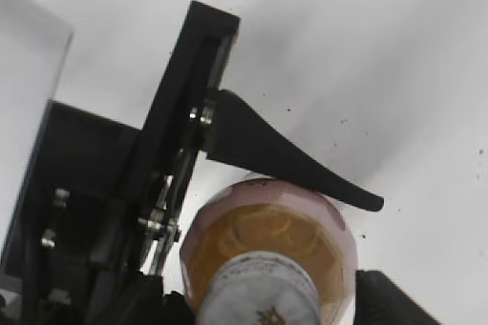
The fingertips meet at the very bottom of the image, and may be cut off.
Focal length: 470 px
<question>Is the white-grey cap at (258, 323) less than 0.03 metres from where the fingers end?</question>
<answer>yep</answer>
